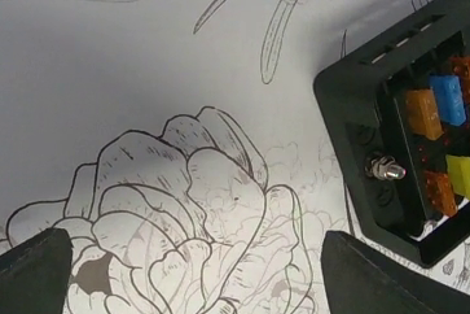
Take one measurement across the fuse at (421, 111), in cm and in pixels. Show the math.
Real size ~ 1.8 cm
Edges: (417, 90), (428, 138)
Size in pixels = sqrt((428 - 417)**2 + (138 - 90)**2) = 49 px
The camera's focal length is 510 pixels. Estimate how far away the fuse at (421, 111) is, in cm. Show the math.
Depth = focal length * real size / size in pixels = 510 * 1.8 / 49 = 18.7 cm
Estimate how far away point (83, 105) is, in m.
0.160
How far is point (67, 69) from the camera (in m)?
0.155
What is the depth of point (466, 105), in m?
0.195
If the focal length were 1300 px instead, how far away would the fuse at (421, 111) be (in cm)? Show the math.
Depth = focal length * real size / size in pixels = 1300 * 1.8 / 49 = 47.8 cm
